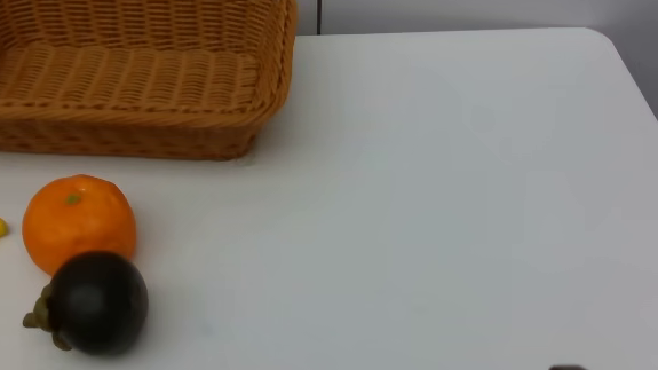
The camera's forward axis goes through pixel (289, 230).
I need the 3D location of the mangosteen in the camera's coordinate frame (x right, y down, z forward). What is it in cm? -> [-10.9, 4.1, 39.5]
